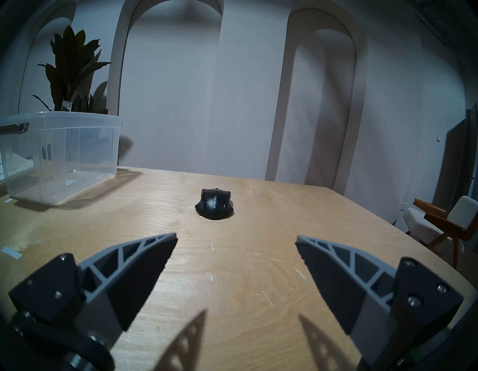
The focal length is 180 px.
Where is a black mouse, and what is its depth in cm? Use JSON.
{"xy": [215, 206], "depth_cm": 32.8}
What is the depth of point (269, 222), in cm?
33.9
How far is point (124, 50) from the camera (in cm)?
128.5
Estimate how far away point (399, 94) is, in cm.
146.0
